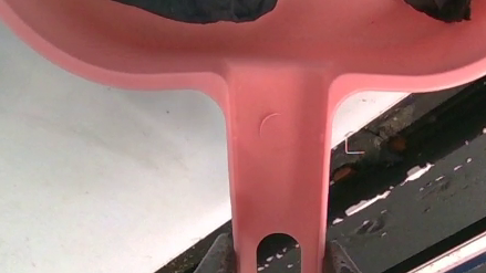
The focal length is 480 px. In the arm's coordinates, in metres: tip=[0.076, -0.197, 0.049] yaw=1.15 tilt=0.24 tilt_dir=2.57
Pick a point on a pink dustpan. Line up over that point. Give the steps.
Pink dustpan: pixel (343, 42)
Spot straight below the gripper: (287, 250)
Gap right in the image ≈ 0.016 m
Gap up in the image ≈ 0.061 m
Image right, in the arm's axes = (cos(yaw), sin(yaw)) = (cos(1.15), sin(1.15)) = (0.408, 0.913)
Image up, in the arm's axes = (-sin(yaw), cos(yaw)) = (-0.913, 0.408)
Move = gap right · image right + gap up · image up = 0.016 · (0.408, 0.913) + 0.061 · (-0.913, 0.408) = (-0.049, 0.039) m
New position = tip + move = (0.076, -0.197) + (-0.049, 0.039) = (0.027, -0.158) m
Length of the move = √((-0.049)² + 0.039²) = 0.063 m
Lined up to begin with (within 0.02 m)? 0.063 ≥ 0.02, so no
